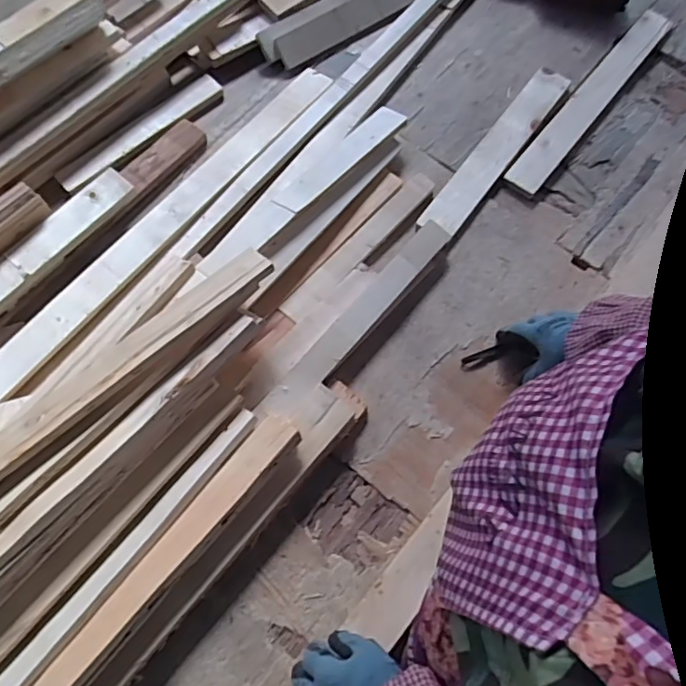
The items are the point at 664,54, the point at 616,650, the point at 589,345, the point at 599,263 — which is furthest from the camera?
the point at 664,54

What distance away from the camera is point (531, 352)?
27.31 inches

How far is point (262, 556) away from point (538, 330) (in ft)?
1.364

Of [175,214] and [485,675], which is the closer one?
[485,675]

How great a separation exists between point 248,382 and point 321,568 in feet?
0.776

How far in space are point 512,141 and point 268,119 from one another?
0.380 meters

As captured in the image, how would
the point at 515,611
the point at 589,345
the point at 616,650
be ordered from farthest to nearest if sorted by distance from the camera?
the point at 589,345
the point at 515,611
the point at 616,650

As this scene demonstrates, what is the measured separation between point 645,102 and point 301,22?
22.85 inches

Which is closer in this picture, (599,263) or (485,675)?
(485,675)

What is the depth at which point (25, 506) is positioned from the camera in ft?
1.865

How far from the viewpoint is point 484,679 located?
11.11 inches

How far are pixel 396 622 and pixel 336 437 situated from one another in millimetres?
210

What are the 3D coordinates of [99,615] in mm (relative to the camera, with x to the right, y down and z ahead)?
(-245, 274, 571)

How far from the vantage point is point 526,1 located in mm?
996

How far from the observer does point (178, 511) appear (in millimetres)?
616

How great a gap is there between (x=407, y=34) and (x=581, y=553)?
2.965ft

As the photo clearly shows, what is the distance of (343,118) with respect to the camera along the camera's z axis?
877 millimetres

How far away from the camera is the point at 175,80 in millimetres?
916

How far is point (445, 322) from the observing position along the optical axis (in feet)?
2.543

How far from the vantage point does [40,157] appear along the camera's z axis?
2.623 feet

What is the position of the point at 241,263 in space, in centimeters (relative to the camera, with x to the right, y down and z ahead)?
(-12.0, -9.4, 67.1)

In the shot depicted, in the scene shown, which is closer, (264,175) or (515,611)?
(515,611)

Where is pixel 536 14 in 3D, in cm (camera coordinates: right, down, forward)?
(34.0, -57.8, 99.6)
